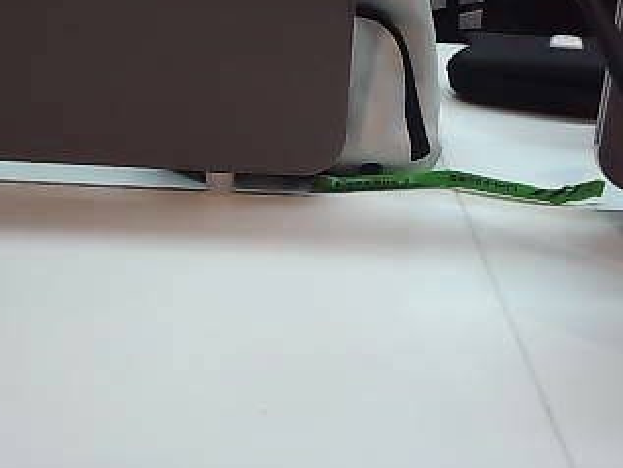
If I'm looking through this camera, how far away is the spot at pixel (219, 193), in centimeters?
Approx. 73.3 centimeters.
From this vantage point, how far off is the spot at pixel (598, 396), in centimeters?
Approx. 48.4 centimeters.
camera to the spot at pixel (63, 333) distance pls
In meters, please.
Approx. 0.510 meters.
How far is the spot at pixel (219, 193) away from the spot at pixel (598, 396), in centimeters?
Approx. 35.6 centimeters.
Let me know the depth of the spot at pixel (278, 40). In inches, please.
Approx. 26.5 inches.
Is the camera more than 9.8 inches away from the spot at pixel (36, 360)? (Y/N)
Y.
